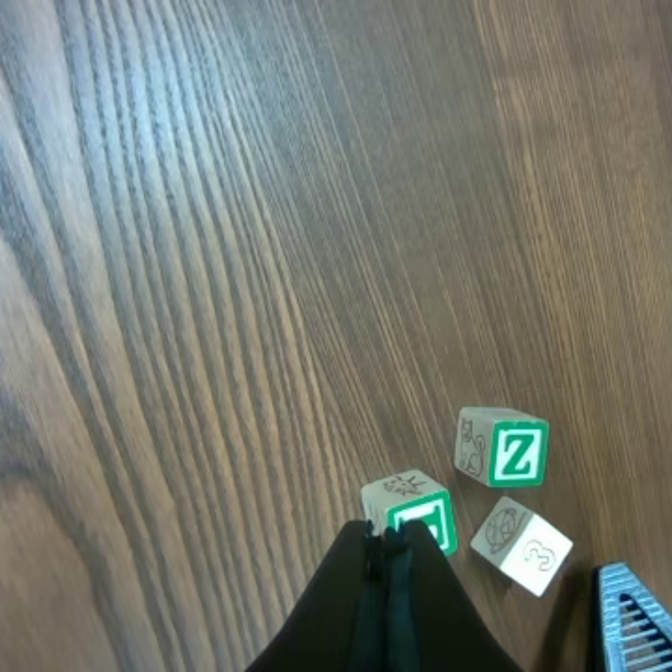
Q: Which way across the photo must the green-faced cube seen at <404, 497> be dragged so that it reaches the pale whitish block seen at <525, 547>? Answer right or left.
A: Right.
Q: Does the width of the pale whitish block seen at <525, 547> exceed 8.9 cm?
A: Nope.
